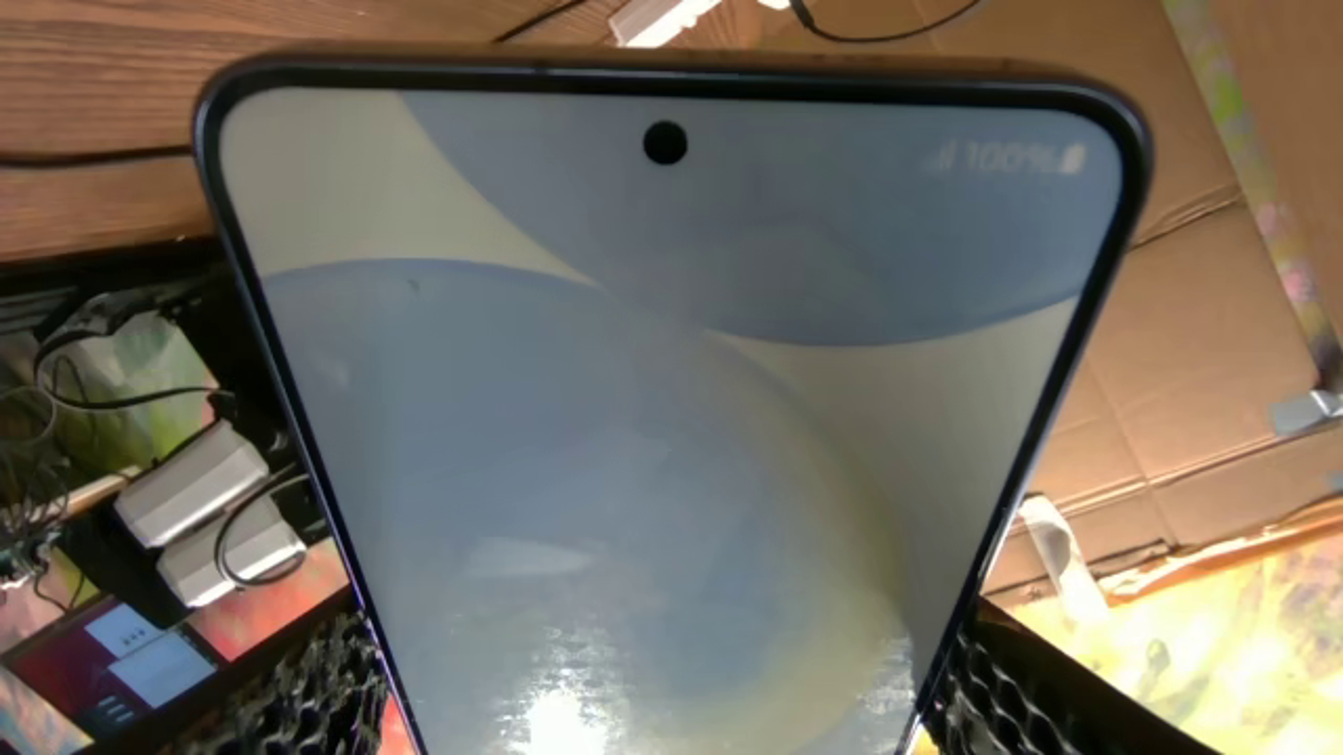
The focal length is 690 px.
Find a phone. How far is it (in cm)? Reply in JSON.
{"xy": [674, 296], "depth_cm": 6.2}
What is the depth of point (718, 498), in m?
0.074
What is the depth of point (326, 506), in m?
0.077
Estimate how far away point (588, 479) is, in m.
0.073
